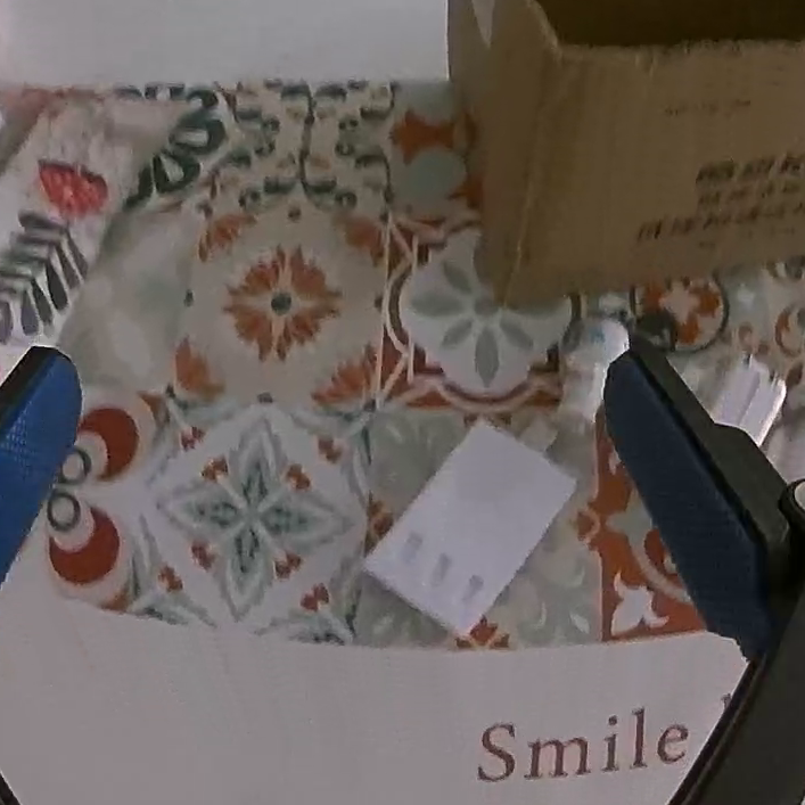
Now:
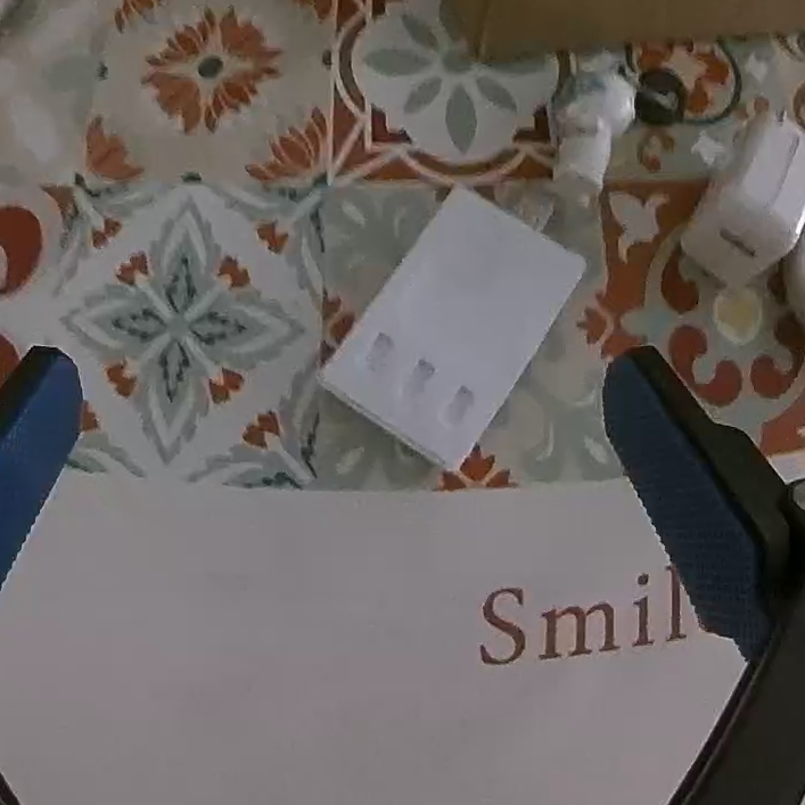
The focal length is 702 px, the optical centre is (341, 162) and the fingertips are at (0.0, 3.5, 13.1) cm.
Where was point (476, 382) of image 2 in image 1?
[485, 572]
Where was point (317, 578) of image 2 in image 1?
[352, 711]
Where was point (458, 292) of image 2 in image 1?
[476, 500]
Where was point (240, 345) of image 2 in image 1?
[300, 534]
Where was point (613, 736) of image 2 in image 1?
out of view
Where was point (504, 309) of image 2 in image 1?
[512, 512]
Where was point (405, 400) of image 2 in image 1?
[429, 584]
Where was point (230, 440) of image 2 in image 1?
[289, 605]
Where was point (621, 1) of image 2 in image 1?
[624, 260]
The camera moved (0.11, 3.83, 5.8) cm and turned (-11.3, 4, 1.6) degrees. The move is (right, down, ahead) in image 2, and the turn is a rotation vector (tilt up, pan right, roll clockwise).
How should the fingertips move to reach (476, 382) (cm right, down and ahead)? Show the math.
Match in image 1: (485, 572)
Lens distortion: too large to triangulate
Depth: about 18.9 cm
Right of the camera: about 3.8 cm
Down from the camera: about 6.2 cm
From the fingertips = (right, down, depth) - fingertips = (3.8, 6.2, 18.9) - (0.0, 3.5, 13.1) = (3.8, 2.7, 5.8) cm
Is that point where the fingertips would close? no
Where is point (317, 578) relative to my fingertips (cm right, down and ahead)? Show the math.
Match in image 1: (352, 711)
Lens distortion: too large to triangulate
Depth: about 17.8 cm
Right of the camera: about -0.7 cm
Down from the camera: about 12.1 cm
From the fingertips = (right, down, depth) - fingertips = (-0.7, 12.1, 17.8) - (0.0, 3.5, 13.1) = (-0.7, 8.6, 4.7) cm
Is that point where the fingertips would close? no
